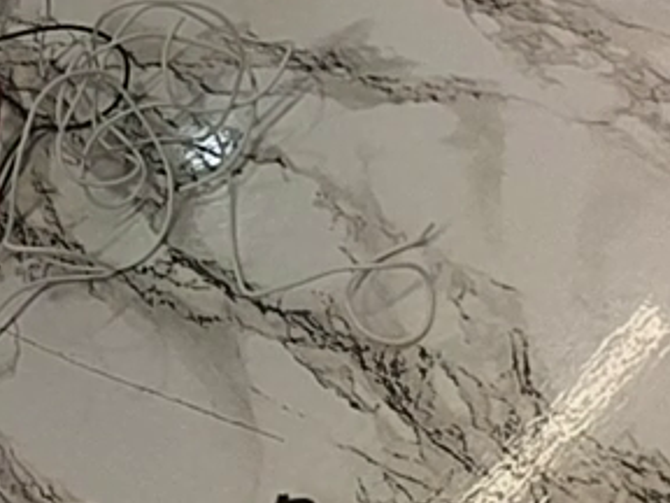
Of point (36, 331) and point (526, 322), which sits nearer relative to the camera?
point (526, 322)

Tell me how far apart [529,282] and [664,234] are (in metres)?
0.048

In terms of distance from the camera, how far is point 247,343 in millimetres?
268

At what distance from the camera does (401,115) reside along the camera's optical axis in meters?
0.289

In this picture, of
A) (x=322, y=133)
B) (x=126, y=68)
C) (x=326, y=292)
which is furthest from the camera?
(x=126, y=68)

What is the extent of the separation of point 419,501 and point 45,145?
0.695 ft

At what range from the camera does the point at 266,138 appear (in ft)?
0.981

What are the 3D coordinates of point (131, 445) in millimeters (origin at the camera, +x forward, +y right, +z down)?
(262, -67, 67)

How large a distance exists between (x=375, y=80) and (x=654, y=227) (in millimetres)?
117

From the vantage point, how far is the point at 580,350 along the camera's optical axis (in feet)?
0.792

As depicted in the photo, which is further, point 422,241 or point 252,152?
point 252,152

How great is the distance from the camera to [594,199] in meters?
0.259

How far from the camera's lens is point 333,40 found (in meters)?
0.310

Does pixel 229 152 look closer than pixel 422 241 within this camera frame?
No

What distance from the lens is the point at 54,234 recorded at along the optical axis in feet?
1.000

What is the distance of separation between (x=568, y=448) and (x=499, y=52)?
0.144 meters

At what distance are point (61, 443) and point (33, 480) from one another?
0.057 ft

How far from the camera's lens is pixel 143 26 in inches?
13.37

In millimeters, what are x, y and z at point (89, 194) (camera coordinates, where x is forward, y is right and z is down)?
(308, -97, -22)

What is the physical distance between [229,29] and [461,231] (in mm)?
136

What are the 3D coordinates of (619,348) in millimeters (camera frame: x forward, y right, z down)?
(238, 88, 31)

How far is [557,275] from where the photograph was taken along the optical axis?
252 millimetres

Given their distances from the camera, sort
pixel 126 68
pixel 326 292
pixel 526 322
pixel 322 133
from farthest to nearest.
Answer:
pixel 126 68 > pixel 322 133 > pixel 326 292 > pixel 526 322
